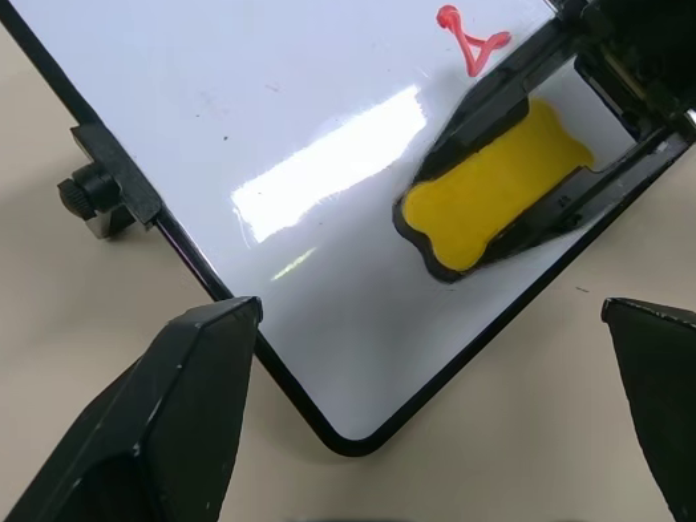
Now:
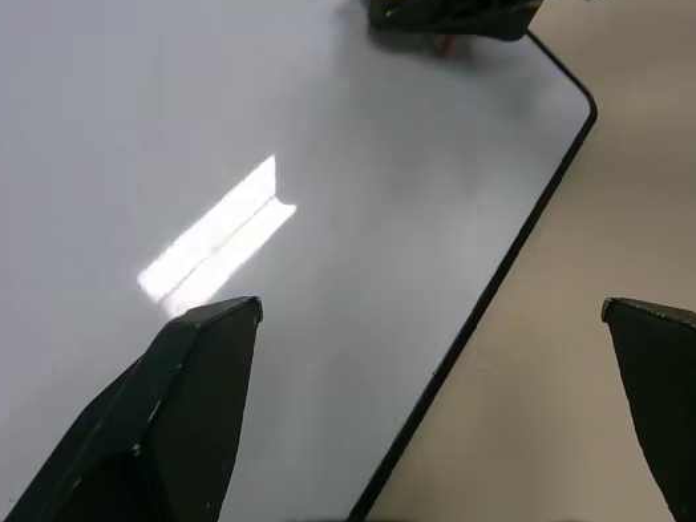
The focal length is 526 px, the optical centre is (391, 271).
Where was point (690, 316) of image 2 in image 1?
on the gripper
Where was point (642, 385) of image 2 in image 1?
on the gripper
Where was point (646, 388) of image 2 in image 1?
on the gripper
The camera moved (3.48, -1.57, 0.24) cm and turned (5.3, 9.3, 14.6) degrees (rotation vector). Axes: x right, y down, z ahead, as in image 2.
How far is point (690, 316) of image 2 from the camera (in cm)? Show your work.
In image 1: it moves with the camera, so can't triangulate
Depth ≈ 8.3 cm
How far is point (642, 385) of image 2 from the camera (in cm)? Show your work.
In image 1: it moves with the camera, so can't triangulate
Depth ≈ 9.0 cm
